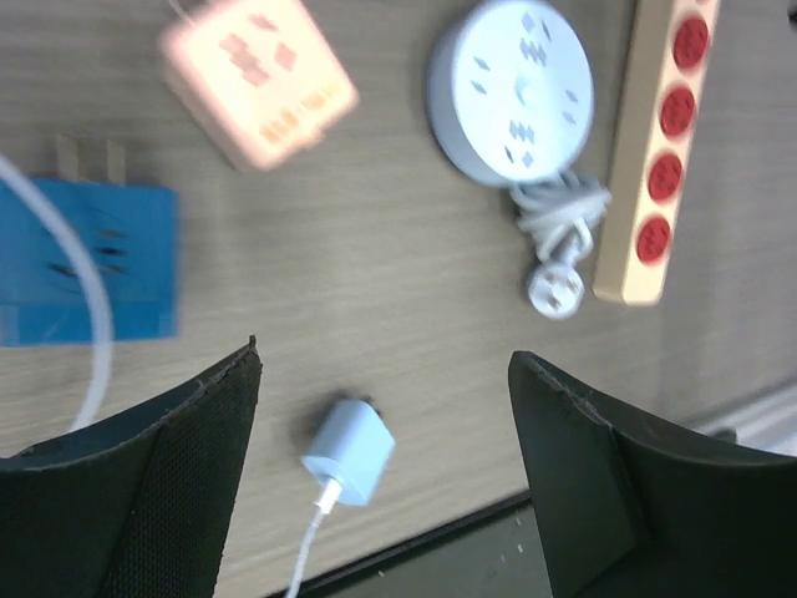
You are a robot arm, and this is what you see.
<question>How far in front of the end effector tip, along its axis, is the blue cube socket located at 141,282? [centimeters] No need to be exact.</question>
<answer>4 centimetres along the approach axis.</answer>
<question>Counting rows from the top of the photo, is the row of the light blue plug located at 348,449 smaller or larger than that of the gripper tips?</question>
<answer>The row number is larger for the light blue plug located at 348,449.</answer>
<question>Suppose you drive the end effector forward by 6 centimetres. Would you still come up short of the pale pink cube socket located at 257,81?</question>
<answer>yes</answer>
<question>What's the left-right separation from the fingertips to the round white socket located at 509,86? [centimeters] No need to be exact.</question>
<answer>It comes to 7 centimetres to the right.</answer>
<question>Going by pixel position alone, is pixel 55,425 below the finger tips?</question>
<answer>Yes.</answer>
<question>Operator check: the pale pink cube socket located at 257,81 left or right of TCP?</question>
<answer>Hmm, left.</answer>
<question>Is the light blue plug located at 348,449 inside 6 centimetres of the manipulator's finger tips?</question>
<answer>no</answer>
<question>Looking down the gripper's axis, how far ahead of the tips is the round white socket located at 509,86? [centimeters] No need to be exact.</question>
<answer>The round white socket located at 509,86 is 18 centimetres ahead.</answer>
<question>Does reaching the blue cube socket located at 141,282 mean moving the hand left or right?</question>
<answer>left</answer>
